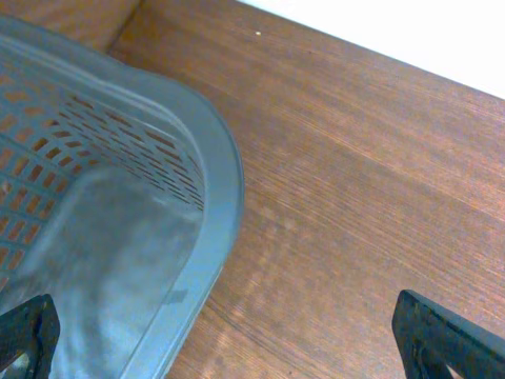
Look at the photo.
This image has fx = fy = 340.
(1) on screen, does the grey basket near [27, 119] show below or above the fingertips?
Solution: In the picture, the grey basket near [27, 119] is above the fingertips.
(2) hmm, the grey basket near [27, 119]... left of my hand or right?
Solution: Left.
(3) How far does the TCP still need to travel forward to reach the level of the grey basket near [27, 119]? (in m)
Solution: About 0.266 metres, forward only.
